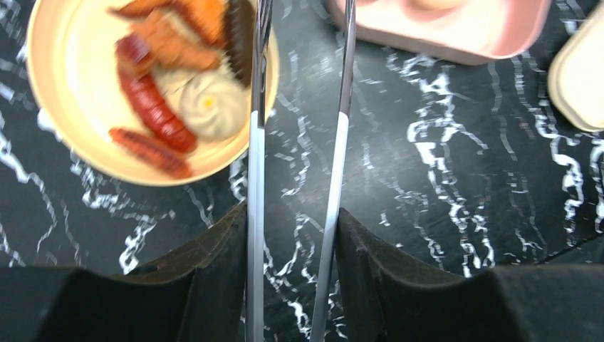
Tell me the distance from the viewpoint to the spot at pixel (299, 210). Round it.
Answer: about 32 centimetres
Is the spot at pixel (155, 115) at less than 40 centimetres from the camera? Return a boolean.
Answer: true
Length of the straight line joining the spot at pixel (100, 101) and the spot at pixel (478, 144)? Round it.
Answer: about 38 centimetres
